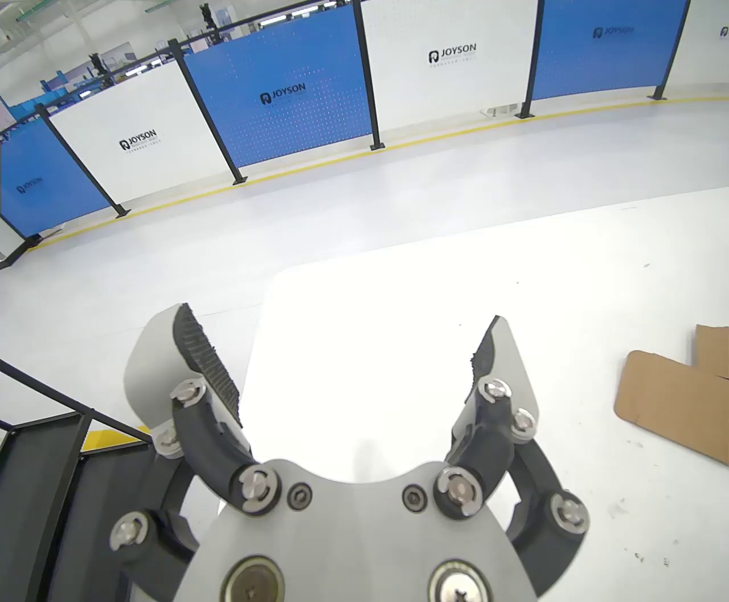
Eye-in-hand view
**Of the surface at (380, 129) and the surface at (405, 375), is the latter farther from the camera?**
no

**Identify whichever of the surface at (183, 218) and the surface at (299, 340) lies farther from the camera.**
the surface at (183, 218)

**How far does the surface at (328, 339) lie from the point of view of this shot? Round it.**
37 cm

